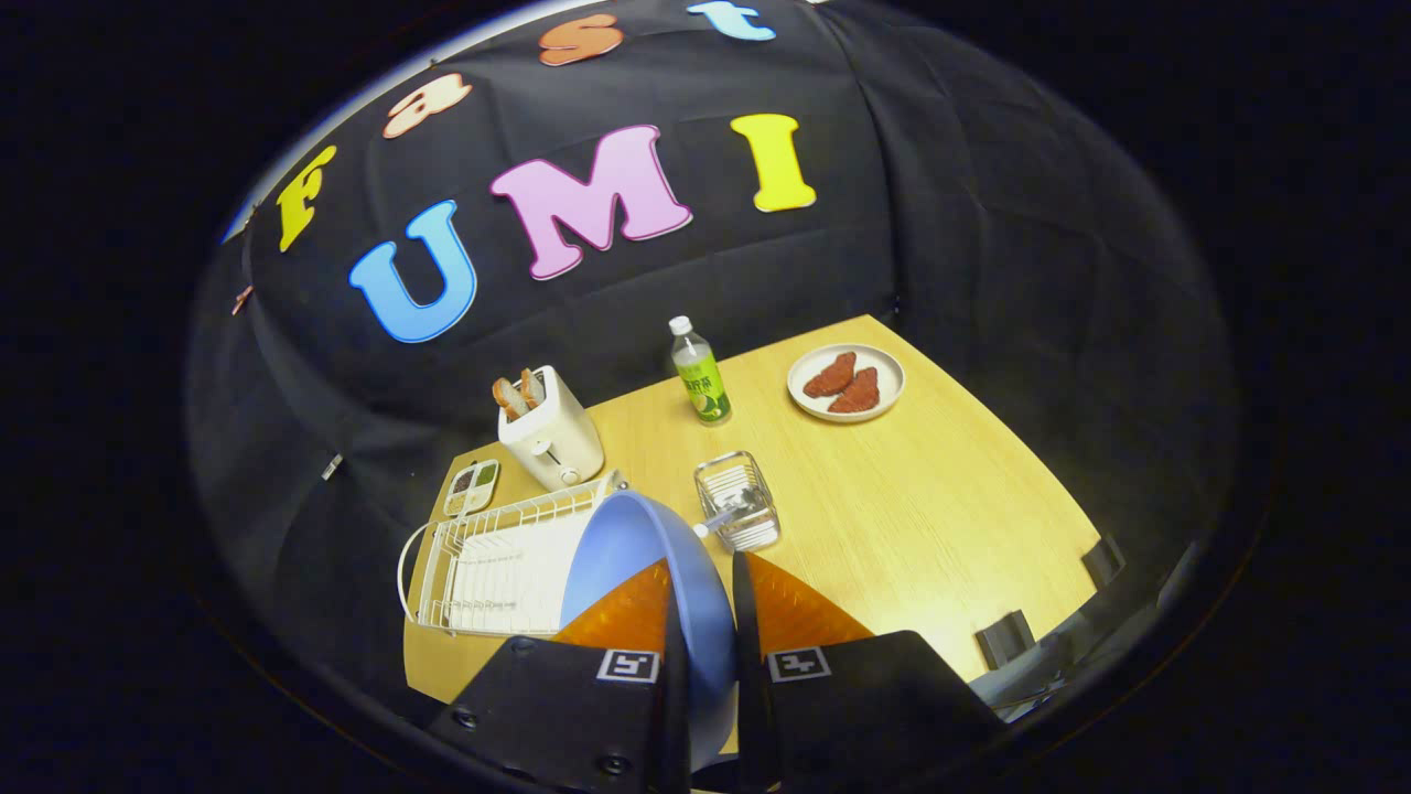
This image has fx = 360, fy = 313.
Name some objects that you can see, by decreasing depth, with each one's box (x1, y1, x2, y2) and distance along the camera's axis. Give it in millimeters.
colorful letter cutout: [731, 114, 817, 213]; 675 mm
brown fried chicken: [803, 352, 857, 398]; 611 mm
white plate: [787, 344, 905, 423]; 580 mm
brown fried chicken: [828, 367, 880, 414]; 558 mm
colorful letter cutout: [491, 125, 692, 280]; 537 mm
bread slice: [492, 377, 530, 422]; 531 mm
green plastic bottle: [669, 315, 732, 427]; 530 mm
white toaster: [498, 365, 604, 492]; 523 mm
white wire dish rack: [396, 469, 628, 636]; 461 mm

